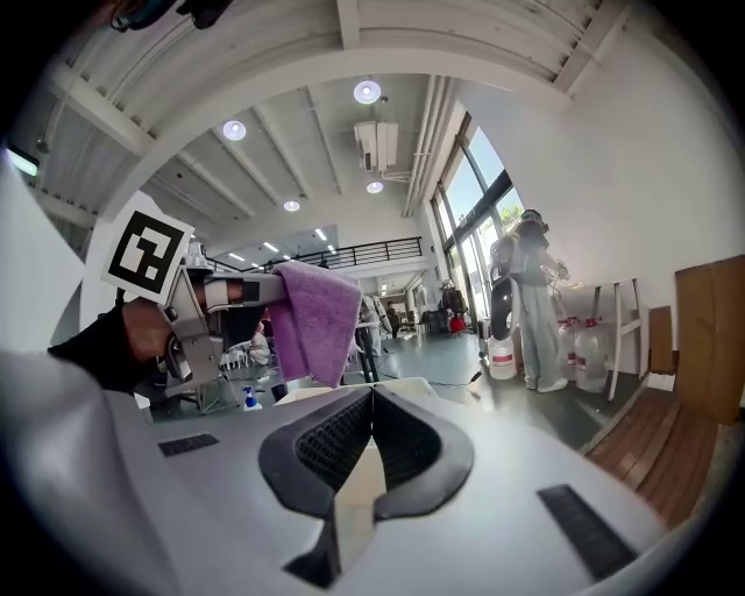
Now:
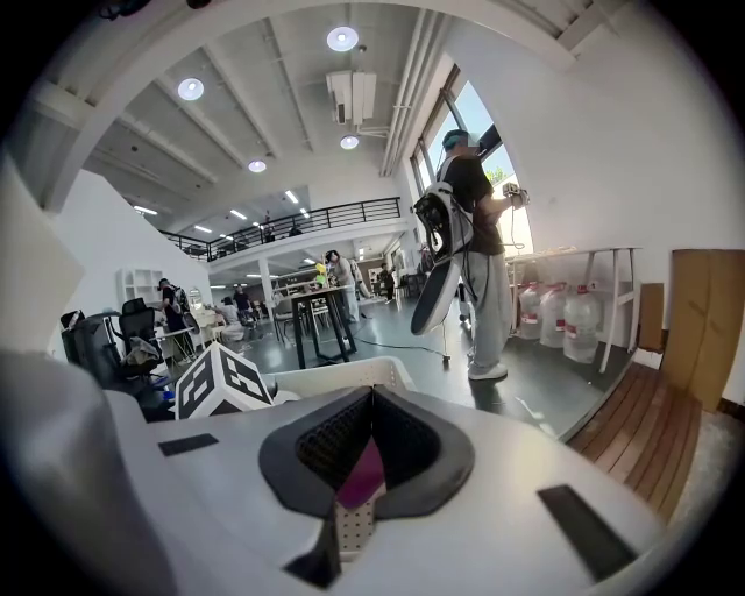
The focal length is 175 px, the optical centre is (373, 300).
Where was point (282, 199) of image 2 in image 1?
[312, 236]
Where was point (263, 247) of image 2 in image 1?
hidden
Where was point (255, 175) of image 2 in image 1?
[289, 213]
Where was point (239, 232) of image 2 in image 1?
[270, 263]
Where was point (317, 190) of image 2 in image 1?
[344, 229]
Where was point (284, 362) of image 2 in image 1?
hidden
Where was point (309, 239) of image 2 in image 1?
[336, 274]
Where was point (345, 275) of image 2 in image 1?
[369, 312]
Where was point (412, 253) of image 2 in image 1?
[433, 290]
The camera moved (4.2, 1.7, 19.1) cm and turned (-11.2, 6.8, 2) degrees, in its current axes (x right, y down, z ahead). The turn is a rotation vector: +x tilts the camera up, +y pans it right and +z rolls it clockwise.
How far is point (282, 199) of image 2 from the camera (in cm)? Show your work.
Match in image 1: (312, 236)
Lens distortion: too large to triangulate
Depth by eye ~ 559.1 cm
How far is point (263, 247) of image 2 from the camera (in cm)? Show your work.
Match in image 1: hidden, so can't triangulate
Depth by eye ~ 525.2 cm
